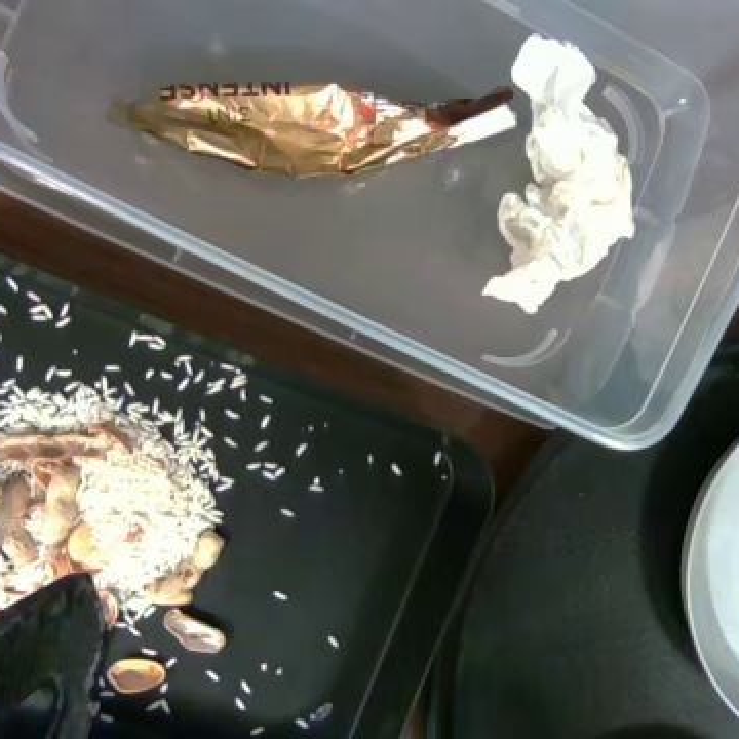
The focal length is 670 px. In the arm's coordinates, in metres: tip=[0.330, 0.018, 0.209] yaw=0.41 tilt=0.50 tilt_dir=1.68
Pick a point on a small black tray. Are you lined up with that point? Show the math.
Small black tray: at (370, 553)
Spot straight below the gripper: (356, 452)
Offset right in the picture: about 0.008 m
Offset up in the picture: about -0.048 m
Picture right, in the arm's axes = (cos(yaw), sin(yaw)) = (cos(0.41), sin(0.41)) = (0.917, 0.399)
Picture up, in the arm's axes = (-sin(yaw), cos(yaw)) = (-0.399, 0.917)
Move = offset right * picture right + offset up * picture up = 0.008 * (0.917, 0.399) + (-0.048) * (-0.399, 0.917) = (0.026, -0.041) m
Target = tip + move = (0.330, 0.018) + (0.026, -0.041) = (0.356, -0.023) m
Distance to move = sqrt(0.026^2 + (-0.041)^2) = 0.049 m
Lined up (within 0.02 m)? 0.049 >= 0.02, so no
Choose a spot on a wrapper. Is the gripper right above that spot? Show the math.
Wrapper: at (278, 126)
Spot straight below the gripper: (356, 452)
Offset right in the picture: about -0.035 m
Offset up in the picture: about 0.140 m
Picture right, in the arm's axes = (cos(yaw), sin(yaw)) = (cos(0.41), sin(0.41)) = (0.917, 0.399)
Picture up, in the arm's axes = (-sin(yaw), cos(yaw)) = (-0.399, 0.917)
Move = offset right * picture right + offset up * picture up = -0.035 * (0.917, 0.399) + 0.140 * (-0.399, 0.917) = (-0.088, 0.114) m
Target = tip + move = (0.330, 0.018) + (-0.088, 0.114) = (0.242, 0.132) m
Distance to move = sqrt((-0.088)^2 + 0.114^2) = 0.144 m
Lined up (within 0.02 m)? 0.144 >= 0.02, so no
